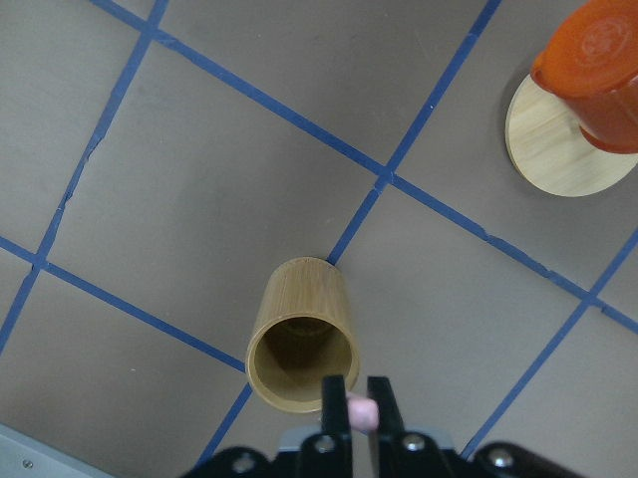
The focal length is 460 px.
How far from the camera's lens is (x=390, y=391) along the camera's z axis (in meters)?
0.147

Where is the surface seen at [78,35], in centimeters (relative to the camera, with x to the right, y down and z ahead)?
(-20.9, -17.0, 38.8)

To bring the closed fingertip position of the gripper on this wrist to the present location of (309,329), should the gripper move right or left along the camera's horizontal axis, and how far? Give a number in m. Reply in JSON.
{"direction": "left", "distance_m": 0.026}

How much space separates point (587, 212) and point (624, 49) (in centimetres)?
22.0

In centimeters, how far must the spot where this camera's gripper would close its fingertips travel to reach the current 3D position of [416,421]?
36.4

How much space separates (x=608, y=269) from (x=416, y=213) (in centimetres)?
19.6

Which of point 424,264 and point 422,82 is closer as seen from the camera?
point 422,82

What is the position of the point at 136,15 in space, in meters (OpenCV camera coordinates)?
(-0.158, -0.185, 0.384)

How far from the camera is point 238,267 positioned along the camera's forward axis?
0.442 m

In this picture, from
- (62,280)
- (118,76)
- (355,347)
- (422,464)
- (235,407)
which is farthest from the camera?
(235,407)

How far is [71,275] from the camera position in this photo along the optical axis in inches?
17.47

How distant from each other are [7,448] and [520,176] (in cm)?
58.9

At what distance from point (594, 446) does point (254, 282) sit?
0.407 m

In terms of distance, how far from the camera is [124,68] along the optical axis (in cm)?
39.5

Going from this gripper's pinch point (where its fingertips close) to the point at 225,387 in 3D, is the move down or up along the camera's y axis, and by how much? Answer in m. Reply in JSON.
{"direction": "down", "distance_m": 0.097}

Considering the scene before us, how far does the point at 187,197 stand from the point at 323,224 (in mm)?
127

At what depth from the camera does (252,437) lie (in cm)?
49.2

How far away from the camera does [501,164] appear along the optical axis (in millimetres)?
416

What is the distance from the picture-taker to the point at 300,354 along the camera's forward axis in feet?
1.348

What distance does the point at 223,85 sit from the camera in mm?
399

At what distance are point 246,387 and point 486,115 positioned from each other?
353mm

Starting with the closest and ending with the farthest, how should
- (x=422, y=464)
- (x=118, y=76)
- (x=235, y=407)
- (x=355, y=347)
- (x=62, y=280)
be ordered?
1. (x=422, y=464)
2. (x=355, y=347)
3. (x=118, y=76)
4. (x=62, y=280)
5. (x=235, y=407)

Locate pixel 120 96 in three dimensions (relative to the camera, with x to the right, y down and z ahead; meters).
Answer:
(-0.179, -0.122, 0.401)

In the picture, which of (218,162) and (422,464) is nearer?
(422,464)

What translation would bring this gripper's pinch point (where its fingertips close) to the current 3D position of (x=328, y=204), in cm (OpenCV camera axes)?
(-0.7, -8.9, 26.6)

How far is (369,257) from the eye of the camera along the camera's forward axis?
0.439m

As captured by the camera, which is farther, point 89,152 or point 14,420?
point 14,420
